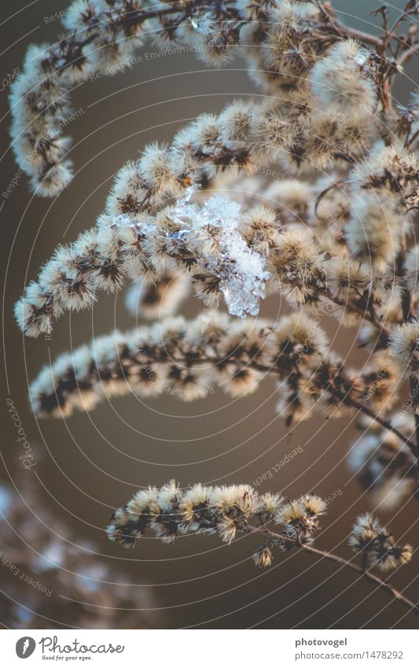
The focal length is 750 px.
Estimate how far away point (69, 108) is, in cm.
12.8
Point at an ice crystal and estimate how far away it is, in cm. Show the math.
Location: (223, 251)
Edge pixels: (189, 188), (258, 312)
Size in pixels = √((258 - 189)² + (312 - 188)²) = 142 px
True size ≈ 2.4 cm
Depth = focal length × true size / size in pixels = 750 × 2.4 / 142 = 12.7 cm
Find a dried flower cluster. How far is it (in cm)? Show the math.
Location: (212, 364)
Edge pixels: (39, 374), (395, 367)
Size in pixels = √((395 - 39)² + (374 - 367)²) = 356 px
True size ≈ 6.1 cm
Depth = focal length × true size / size in pixels = 750 × 6.1 / 356 = 12.9 cm
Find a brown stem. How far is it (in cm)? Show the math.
Location: (366, 576)
Edge pixels: (302, 544), (418, 607)
Size in pixels = √((418 - 302)² + (607 - 544)²) = 132 px
True size ≈ 2.3 cm
Depth = focal length × true size / size in pixels = 750 × 2.3 / 132 = 13.1 cm
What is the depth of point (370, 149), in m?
0.129
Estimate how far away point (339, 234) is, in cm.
12.9
